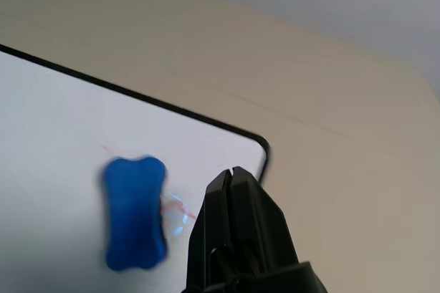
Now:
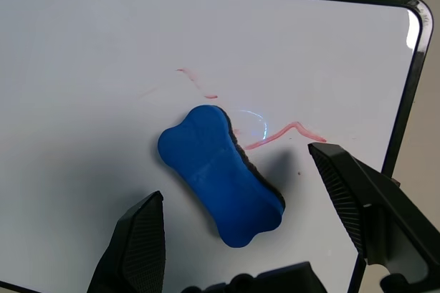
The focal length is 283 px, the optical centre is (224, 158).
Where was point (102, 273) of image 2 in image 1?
on the gripper
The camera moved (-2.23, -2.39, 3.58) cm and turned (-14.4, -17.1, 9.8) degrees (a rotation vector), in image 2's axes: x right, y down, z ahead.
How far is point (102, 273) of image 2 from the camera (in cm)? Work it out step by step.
In image 1: it moves with the camera, so can't triangulate
Estimated depth ≈ 8.3 cm
